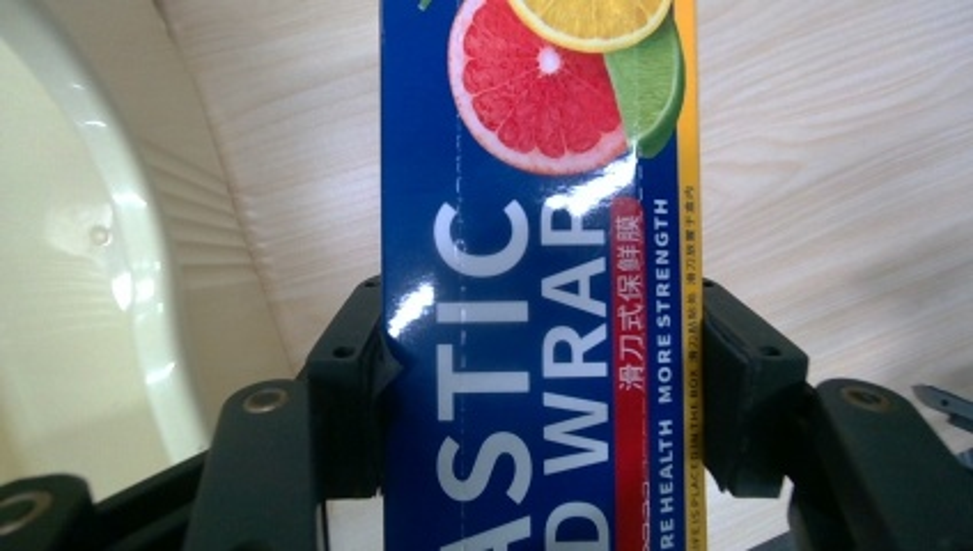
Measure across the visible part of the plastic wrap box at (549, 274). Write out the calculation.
Real size: about 5.3 cm
Endpoints: (384, 276), (701, 274)
Size in pixels = sqrt((701 - 384)^2 + (276 - 274)^2) = 317 px
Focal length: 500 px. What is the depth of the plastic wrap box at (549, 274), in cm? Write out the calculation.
Depth = focal length * real size / size in pixels = 500 * 5.3 / 317 = 8.4 cm
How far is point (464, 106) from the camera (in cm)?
8.2
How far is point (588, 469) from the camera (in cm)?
8.1
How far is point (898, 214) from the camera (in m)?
0.345
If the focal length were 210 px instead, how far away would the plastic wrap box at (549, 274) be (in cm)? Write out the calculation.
Depth = focal length * real size / size in pixels = 210 * 5.3 / 317 = 3.5 cm
